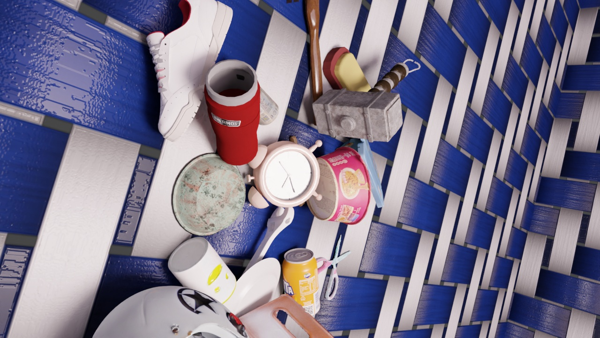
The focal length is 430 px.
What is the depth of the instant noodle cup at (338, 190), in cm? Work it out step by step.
Edge pixels: (342, 146), (342, 223)
Real span across the view ≈ 17.0 cm
Span in the image = 223 - 146 = 77 px
Depth = focal length * real span / span in the image = 430 * 17.0 / 77 = 94.9 cm
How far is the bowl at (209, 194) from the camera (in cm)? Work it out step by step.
Edge pixels: (208, 153), (208, 235)
Real span across the view ≈ 15.1 cm
Span in the image = 235 - 153 = 82 px
Depth = focal length * real span / span in the image = 430 * 15.1 / 82 = 79.2 cm
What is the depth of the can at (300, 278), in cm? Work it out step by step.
Edge pixels: (307, 249), (310, 314)
Real span across the view ≈ 15.0 cm
Span in the image = sqrt((310 - 307)^2 + (314 - 249)^2) = 65 px
Depth = focal length * real span / span in the image = 430 * 15.0 / 65 = 99.2 cm
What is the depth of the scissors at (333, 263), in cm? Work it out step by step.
Edge pixels: (341, 235), (328, 300)
Real span across the view ≈ 17.2 cm
Span in the image = sqrt((341 - 328)^2 + (300 - 235)^2) = 66 px
Depth = focal length * real span / span in the image = 430 * 17.2 / 66 = 112.1 cm
